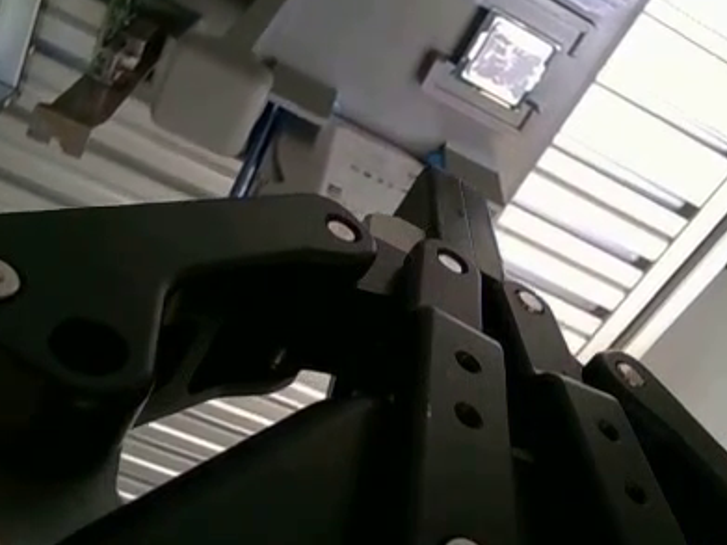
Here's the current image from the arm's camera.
Tell me how wide the small square silver processor chip near (504, 64) is.
1) 0.024 metres
2) 0.036 metres
-> 2) 0.036 metres
Report the depth value at the small square silver processor chip near (504, 64).
1) 0.337 metres
2) 0.145 metres
3) 0.095 metres
4) 0.221 metres
-> 1) 0.337 metres
